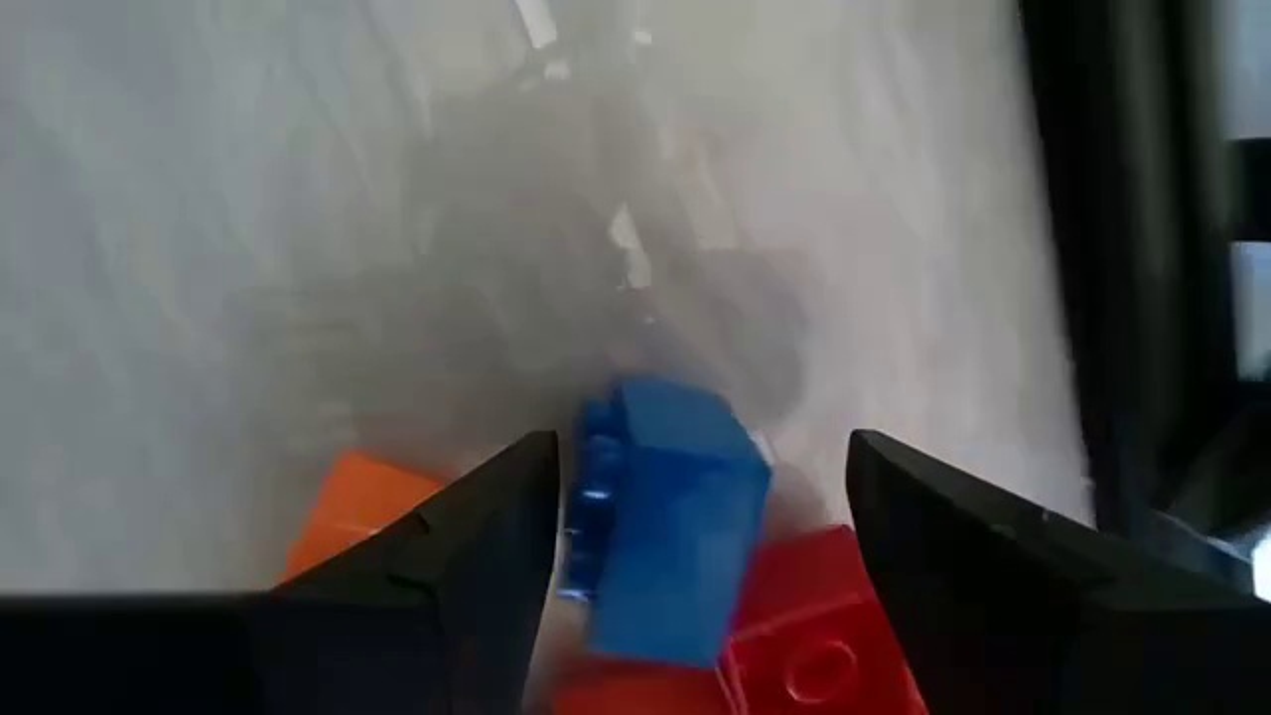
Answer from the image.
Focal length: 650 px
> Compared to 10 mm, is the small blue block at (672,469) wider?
yes
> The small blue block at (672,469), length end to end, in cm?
4.3 cm
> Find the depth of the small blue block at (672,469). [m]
0.090 m
